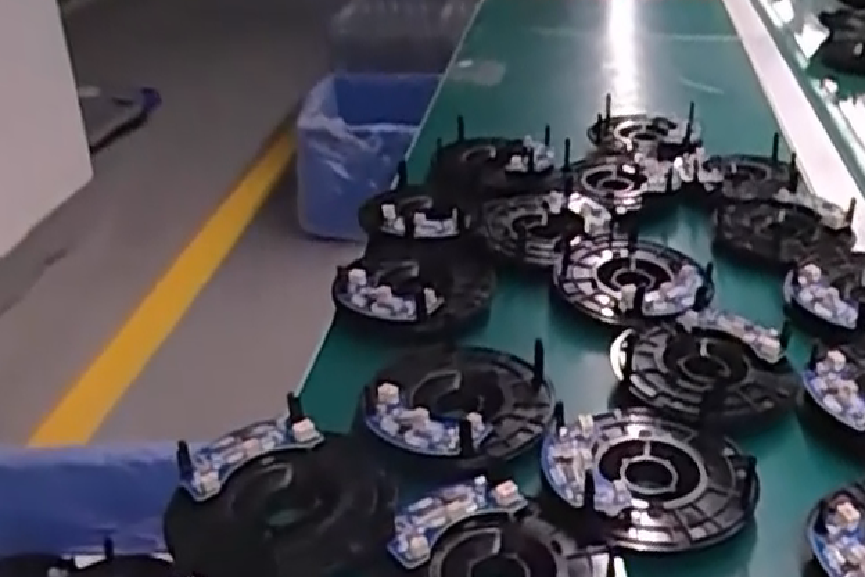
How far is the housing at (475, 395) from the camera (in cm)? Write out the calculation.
Edge pixels: (358, 416), (556, 400)
Actual span: about 10.6 cm
Span in pixels = sqrt((556 - 358)^2 + (416 - 400)^2) = 199 px
Focal length: about 950 px
Depth = focal length * actual span / span in pixels = 950 * 10.6 / 199 = 50.6 cm
